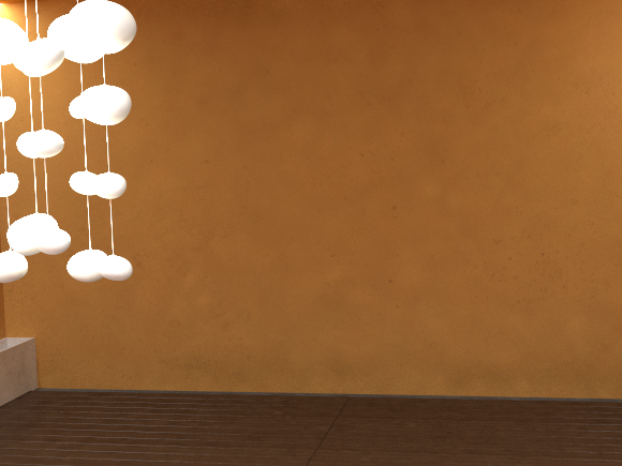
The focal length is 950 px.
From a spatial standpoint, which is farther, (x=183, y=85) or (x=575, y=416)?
(x=183, y=85)

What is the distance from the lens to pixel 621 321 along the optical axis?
6.52 metres

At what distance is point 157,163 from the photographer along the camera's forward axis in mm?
7095

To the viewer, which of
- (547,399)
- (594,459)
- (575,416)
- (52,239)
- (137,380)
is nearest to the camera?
(52,239)

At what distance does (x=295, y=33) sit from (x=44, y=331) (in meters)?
3.02

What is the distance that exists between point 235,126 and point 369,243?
4.27ft

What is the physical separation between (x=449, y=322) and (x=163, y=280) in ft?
7.06

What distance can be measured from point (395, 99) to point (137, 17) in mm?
2023

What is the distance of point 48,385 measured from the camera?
7.45m

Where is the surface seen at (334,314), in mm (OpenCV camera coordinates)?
(166, 589, 6922)

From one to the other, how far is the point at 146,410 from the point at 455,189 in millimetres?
2653

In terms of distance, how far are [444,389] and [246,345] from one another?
148cm

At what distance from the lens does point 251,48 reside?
6.86 metres

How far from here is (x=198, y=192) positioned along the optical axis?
277 inches

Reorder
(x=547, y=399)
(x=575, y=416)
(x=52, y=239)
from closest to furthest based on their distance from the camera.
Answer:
(x=52, y=239)
(x=575, y=416)
(x=547, y=399)

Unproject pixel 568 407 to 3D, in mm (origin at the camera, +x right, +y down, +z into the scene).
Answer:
(1705, 1154, 6359)

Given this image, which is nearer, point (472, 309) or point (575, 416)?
point (575, 416)

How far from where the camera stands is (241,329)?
23.2 ft

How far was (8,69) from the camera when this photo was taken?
7.27 meters

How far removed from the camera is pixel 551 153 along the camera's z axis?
6.50m

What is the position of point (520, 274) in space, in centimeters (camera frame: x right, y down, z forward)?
(145, 29, 662)

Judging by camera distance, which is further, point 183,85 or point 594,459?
point 183,85

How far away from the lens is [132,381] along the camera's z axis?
730 centimetres
